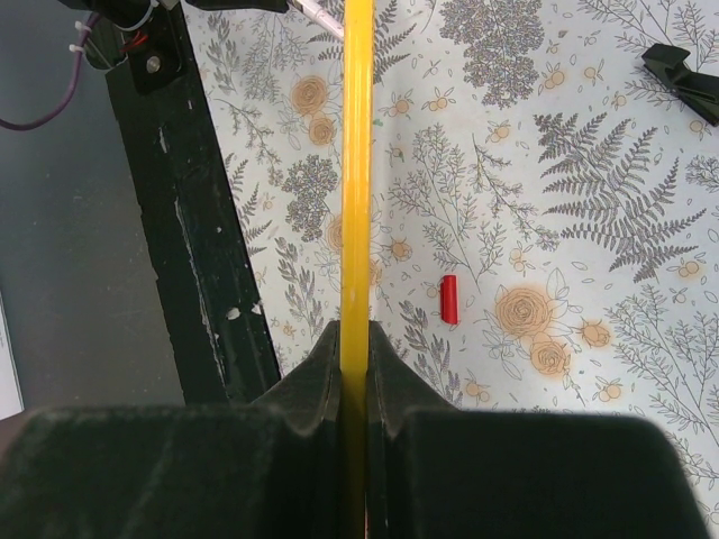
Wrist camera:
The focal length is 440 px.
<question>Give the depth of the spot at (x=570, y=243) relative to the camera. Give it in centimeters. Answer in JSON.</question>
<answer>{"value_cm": 35.3}</answer>
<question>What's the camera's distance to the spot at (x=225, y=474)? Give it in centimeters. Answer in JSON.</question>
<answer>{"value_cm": 3.1}</answer>
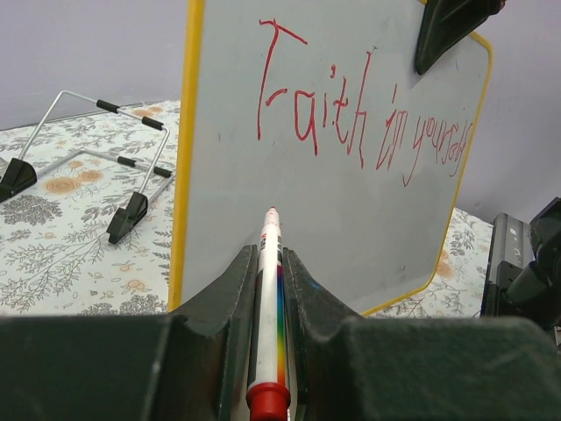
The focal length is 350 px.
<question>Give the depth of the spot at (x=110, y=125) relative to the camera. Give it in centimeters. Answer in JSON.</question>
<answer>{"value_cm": 61.4}</answer>
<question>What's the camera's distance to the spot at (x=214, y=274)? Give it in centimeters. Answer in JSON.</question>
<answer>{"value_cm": 20.7}</answer>
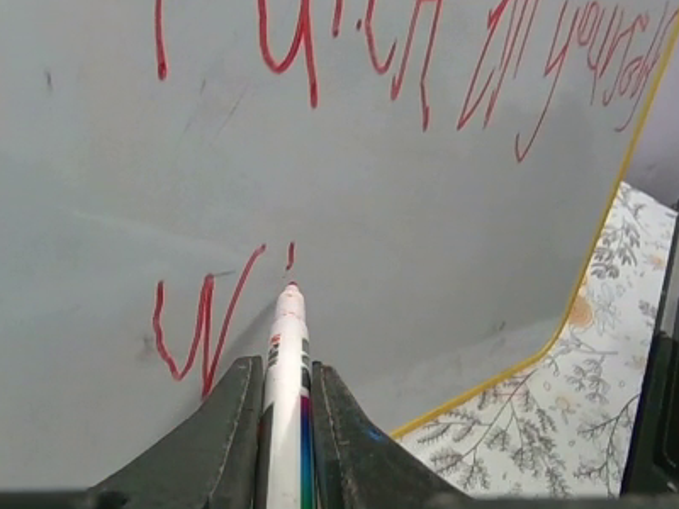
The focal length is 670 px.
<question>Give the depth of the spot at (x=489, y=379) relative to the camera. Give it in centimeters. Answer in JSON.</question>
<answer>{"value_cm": 38.0}</answer>
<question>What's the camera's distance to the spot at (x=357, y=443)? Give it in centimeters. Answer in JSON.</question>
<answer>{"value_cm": 9.3}</answer>
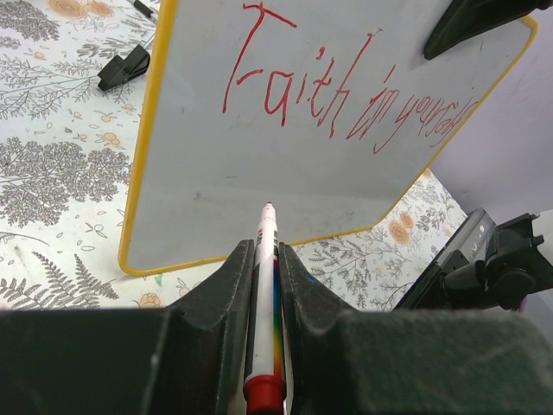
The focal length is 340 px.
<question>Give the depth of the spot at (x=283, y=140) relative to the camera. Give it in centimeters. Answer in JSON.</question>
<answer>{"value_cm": 24.6}</answer>
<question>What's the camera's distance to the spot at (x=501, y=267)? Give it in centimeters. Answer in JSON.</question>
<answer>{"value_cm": 39.6}</answer>
